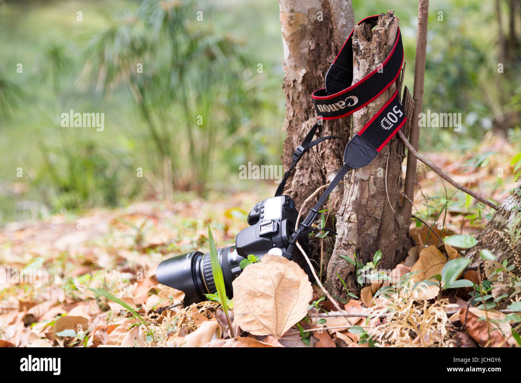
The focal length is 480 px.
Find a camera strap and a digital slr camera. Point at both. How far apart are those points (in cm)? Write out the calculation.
Camera strap: at (348, 105), depth ≈ 62.5 cm
Digital slr camera: at (246, 243), depth ≈ 65.3 cm
Difference in the image plane ≈ 22.8 cm
Depth difference = 65.3 − 62.5 = 2.8 cm
Straight-line distance = √(difference in the image plane² + depth difference²) = √(22.8² + 2.8²) = 23.0 cm
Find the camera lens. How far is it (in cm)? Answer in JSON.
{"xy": [195, 275], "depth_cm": 68.0}
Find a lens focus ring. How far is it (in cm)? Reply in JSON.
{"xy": [227, 268], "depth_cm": 67.6}
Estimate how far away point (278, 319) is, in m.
0.571
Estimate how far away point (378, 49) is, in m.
0.597
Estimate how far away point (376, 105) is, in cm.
61.8
